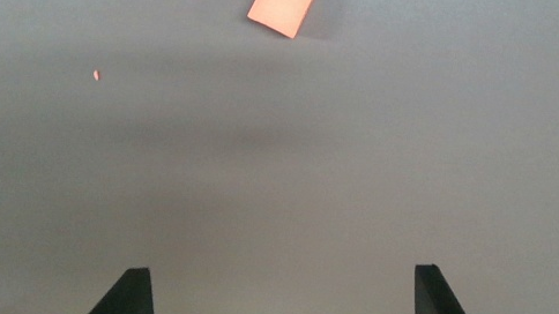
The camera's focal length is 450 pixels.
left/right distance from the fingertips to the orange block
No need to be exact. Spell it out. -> left one inch
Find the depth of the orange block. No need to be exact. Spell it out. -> twenty-one inches
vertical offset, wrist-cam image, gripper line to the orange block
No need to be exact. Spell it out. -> up six inches
